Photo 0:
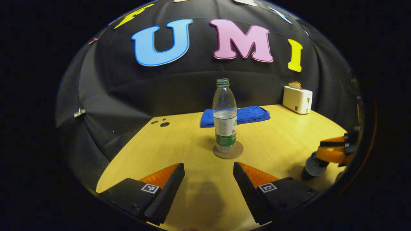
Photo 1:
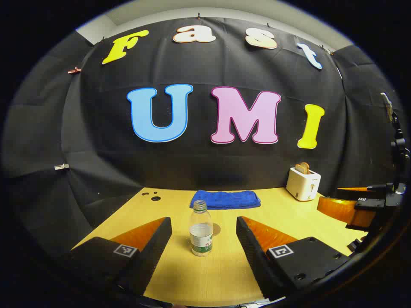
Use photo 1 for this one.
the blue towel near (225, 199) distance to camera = 0.639 m
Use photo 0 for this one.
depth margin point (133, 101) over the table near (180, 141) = 0.144 m
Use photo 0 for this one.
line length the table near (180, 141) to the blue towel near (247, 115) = 0.341 m
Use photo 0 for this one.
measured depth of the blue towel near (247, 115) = 0.476 m
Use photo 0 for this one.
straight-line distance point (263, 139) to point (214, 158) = 0.190 m
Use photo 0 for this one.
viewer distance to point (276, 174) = 0.170 m
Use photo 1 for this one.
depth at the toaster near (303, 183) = 0.564 m
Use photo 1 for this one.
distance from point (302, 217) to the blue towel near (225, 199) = 0.405 m
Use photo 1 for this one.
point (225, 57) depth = 0.536 m
